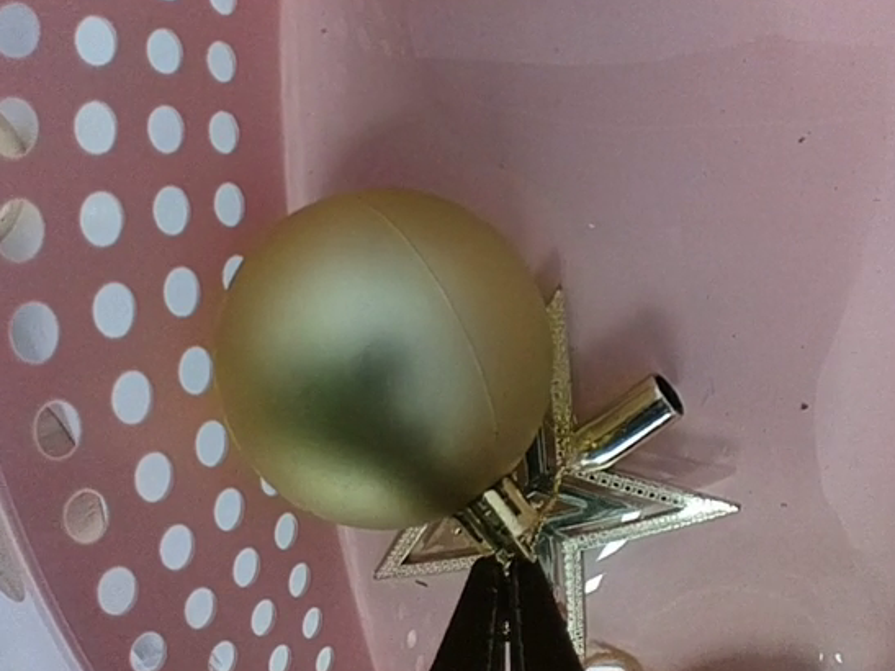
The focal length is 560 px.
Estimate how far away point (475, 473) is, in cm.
8.6
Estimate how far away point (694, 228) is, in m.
0.104
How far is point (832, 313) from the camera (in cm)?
10.1
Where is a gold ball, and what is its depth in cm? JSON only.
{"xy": [383, 351], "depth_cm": 8.1}
